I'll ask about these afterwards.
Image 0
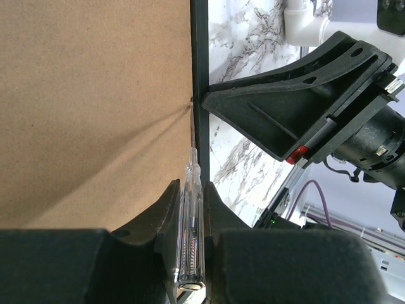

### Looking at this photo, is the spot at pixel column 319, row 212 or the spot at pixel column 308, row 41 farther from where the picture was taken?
the spot at pixel column 319, row 212

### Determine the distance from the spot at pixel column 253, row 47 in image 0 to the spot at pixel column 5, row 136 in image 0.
24.3 cm

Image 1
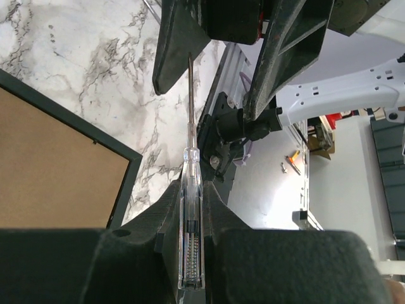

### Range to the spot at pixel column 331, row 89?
41.1 cm

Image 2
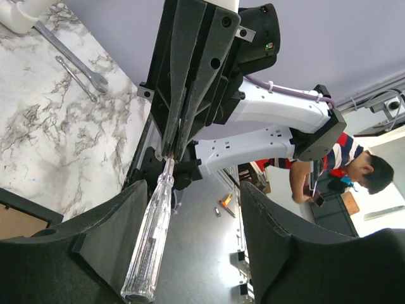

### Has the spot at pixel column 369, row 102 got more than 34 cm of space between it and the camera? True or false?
true

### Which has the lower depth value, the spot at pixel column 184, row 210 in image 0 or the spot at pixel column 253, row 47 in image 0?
the spot at pixel column 184, row 210 in image 0

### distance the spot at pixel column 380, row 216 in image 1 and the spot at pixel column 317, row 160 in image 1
81.2 cm

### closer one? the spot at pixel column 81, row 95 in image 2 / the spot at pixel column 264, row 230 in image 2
the spot at pixel column 264, row 230 in image 2

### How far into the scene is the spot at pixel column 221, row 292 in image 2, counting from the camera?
67.9 cm

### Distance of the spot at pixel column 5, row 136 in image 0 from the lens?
10.9 cm

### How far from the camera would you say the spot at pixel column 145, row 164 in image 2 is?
59.5 cm

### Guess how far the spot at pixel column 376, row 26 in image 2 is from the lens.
61.0 cm

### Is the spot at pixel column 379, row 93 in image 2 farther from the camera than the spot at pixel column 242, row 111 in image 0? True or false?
true

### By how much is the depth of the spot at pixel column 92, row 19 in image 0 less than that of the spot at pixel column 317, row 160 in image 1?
255.1 cm

